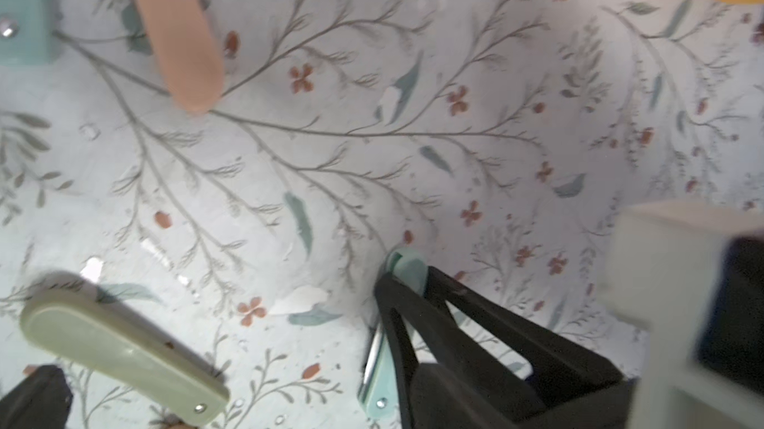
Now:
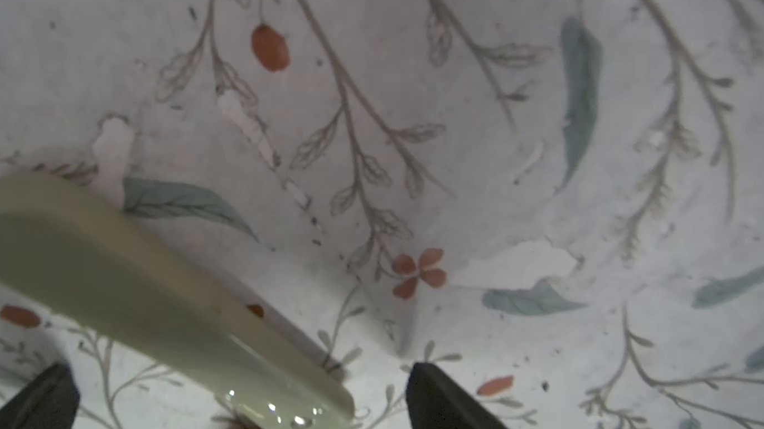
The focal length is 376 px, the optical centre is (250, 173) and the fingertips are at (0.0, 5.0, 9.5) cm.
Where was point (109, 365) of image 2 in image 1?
[86, 395]
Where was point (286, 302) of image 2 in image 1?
[185, 338]
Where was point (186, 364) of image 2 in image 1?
[134, 378]
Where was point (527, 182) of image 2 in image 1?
[291, 259]
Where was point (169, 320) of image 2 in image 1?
[123, 356]
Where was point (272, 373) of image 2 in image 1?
[181, 378]
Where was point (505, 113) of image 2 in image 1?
[271, 231]
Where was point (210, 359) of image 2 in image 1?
[146, 374]
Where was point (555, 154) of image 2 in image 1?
[299, 245]
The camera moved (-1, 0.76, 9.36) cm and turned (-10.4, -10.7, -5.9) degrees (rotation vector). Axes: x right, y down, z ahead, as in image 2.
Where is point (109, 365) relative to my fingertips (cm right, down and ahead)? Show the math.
Match in image 1: (86, 395)
Lens distortion: small, but non-square pixels can throw off triangulation
Estimated depth ≈ 9.2 cm
Right of the camera ≈ -3.4 cm
Down from the camera ≈ 4.4 cm
Offset = (right, down, depth) − fingertips = (-3.4, 4.4, 9.2) − (0.0, 5.0, 9.5) = (-3.4, -0.6, -0.3) cm
Between the fingers? maybe
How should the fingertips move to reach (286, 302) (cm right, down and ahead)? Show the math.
Match in image 1: (185, 338)
Lens distortion: small, but non-square pixels can throw off triangulation
Estimated depth ≈ 8.8 cm
Right of the camera = (x − centre x) × depth ÷ focal length = (286 − 250) × 8.8 ÷ 376 = 0.8 cm
Down from the camera = (y − centre y) × depth ÷ focal length = (302 − 173) × 8.8 ÷ 376 = 3.0 cm
Offset = (right, down, depth) − fingertips = (0.8, 3.0, 8.8) − (0.0, 5.0, 9.5) = (0.8, -2.0, -0.7) cm
Between the fingers? no
